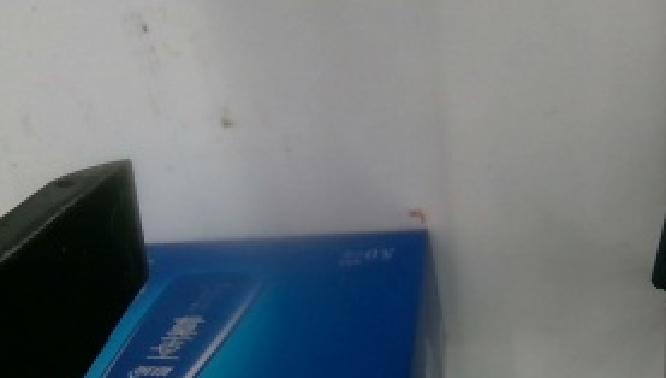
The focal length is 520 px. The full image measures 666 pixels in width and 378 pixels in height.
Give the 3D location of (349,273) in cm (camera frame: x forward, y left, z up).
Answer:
(30.9, -1.0, -4.9)

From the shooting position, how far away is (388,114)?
0.311 meters

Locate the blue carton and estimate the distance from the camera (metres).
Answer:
[275,343], 0.262 metres

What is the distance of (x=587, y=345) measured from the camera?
0.350 metres

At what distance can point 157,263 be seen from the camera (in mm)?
364

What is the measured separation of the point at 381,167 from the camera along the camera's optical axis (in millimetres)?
327

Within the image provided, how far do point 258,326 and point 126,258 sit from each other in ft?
0.645

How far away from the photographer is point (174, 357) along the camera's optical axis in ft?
0.872

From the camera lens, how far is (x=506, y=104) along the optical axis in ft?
0.960

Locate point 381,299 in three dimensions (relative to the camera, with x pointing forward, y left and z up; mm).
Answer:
(280, -26, -58)

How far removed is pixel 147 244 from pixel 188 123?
0.350 ft

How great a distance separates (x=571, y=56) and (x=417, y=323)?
16.3 cm

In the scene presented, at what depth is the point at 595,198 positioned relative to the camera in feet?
1.001

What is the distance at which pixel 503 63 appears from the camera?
283mm

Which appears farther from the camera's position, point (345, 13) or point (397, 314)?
point (345, 13)

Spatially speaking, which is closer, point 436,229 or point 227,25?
point 227,25

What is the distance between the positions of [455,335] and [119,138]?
272 millimetres

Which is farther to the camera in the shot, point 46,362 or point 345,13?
point 345,13
